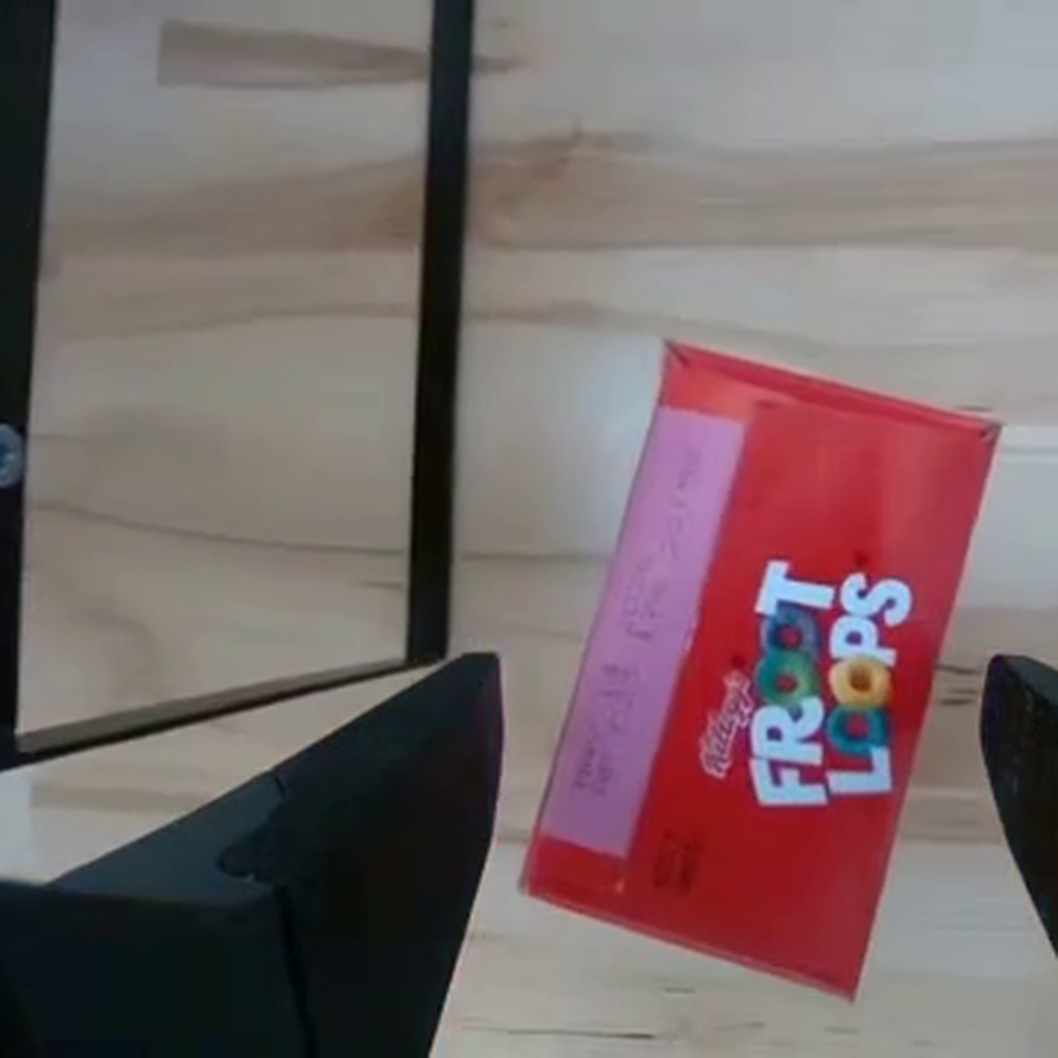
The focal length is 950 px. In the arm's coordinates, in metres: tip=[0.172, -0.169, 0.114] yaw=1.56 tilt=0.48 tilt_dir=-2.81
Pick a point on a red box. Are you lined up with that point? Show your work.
Red box: pixel (750, 700)
Going straight down, the gripper lands at: (749, 698)
Gap right in the image ≈ 0.000 m
Gap up in the image ≈ 0.000 m
Image right, in the arm's axes = (cos(yaw), sin(yaw)) = (cos(1.56), sin(1.56)) = (0.011, 1.000)
Image up, in the arm's axes = (-sin(yaw), cos(yaw)) = (-1.000, 0.011)
Move = gap right × image right + gap up × image up = 0.000 × (0.011, 1.000) + 0.000 × (-1.000, 0.011) = (0.000, 0.000) m
New position = tip + move = (0.172, -0.169) + (0.000, 0.000) = (0.172, -0.169) m
Length of the move = √(0.000² + 0.000²) = 0.000 m
Lined up (within 0.02 m)? 0.000 < 0.02, so yes
